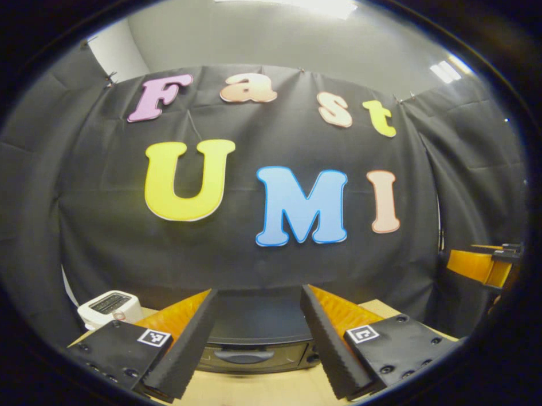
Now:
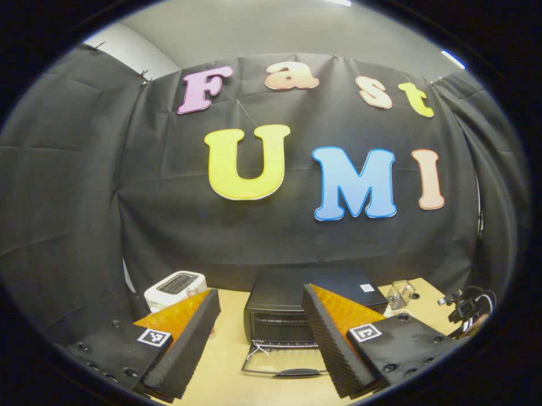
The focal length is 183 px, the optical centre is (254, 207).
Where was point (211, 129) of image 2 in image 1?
[155, 141]
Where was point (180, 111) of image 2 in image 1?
[130, 118]
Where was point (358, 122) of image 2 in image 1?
[311, 141]
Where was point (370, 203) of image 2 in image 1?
[318, 228]
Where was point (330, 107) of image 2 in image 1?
[284, 123]
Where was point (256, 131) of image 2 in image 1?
[200, 146]
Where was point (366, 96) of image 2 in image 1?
[325, 114]
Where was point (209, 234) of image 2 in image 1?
[143, 255]
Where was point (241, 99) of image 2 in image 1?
[192, 110]
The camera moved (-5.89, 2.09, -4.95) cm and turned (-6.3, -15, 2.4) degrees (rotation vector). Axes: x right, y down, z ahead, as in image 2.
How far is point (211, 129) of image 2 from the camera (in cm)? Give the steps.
In image 1: (155, 141)
Lens distortion: too large to triangulate
Estimated depth ~ 73.8 cm
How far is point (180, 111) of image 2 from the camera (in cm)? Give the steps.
In image 1: (130, 118)
Lens distortion: too large to triangulate
Estimated depth ~ 77.3 cm
